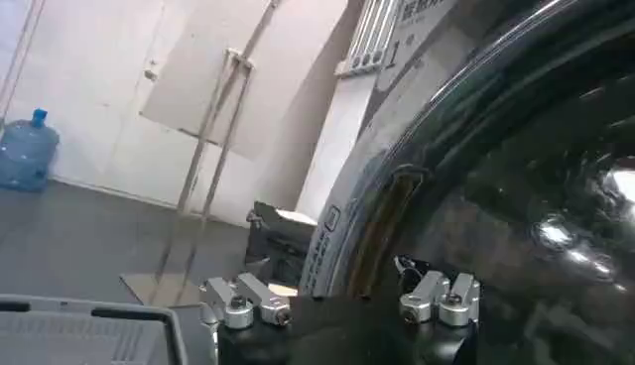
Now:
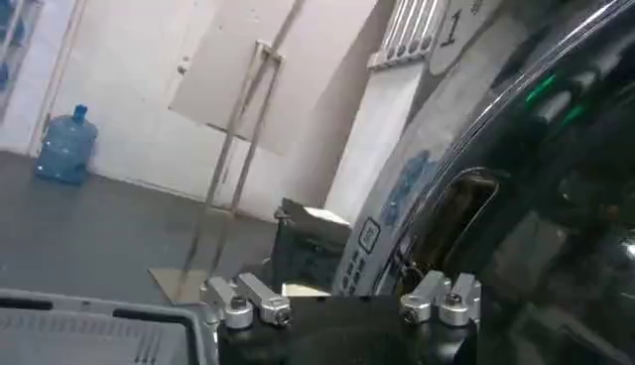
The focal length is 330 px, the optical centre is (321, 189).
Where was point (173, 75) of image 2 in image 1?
[139, 80]
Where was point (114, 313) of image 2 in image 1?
[93, 313]
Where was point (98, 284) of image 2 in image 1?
[68, 291]
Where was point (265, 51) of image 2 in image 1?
[236, 59]
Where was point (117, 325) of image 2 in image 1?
[96, 325]
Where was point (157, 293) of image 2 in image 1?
[129, 296]
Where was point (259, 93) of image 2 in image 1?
[230, 99]
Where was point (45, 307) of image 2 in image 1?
[21, 309]
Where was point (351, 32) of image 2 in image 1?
[318, 42]
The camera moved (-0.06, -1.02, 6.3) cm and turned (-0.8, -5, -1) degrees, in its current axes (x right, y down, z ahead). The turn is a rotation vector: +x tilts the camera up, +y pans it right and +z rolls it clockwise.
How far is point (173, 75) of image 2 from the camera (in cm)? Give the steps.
Match in image 1: (139, 80)
Lens distortion: small
Without the rotation = (139, 80) rotated by (0.8, 5, 1) degrees = (176, 77)
Shift in x = 176 - 173 = 3 px, too small to triangulate
Depth ≈ 285.1 cm
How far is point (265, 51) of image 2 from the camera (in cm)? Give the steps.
Match in image 1: (236, 59)
Lens distortion: small
Without the rotation = (236, 59) rotated by (0.8, 5, 1) degrees = (268, 55)
Shift in y = 55 - 51 = 4 px, too small to triangulate
Depth ≈ 128.8 cm
